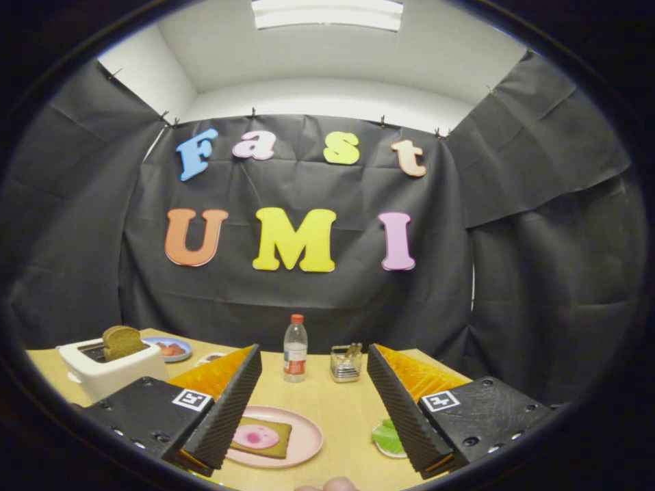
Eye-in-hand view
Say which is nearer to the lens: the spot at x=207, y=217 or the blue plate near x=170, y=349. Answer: The blue plate near x=170, y=349
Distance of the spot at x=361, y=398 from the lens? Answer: 39.9 cm
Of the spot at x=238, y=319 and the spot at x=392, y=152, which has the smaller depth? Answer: The spot at x=238, y=319
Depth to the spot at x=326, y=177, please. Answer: 103.8 cm
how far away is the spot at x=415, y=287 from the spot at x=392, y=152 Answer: 84.9 cm
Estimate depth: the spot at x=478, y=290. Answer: 90.5 cm
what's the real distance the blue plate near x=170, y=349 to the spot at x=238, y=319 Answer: 35.6 cm
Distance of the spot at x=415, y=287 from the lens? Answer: 97.1 cm
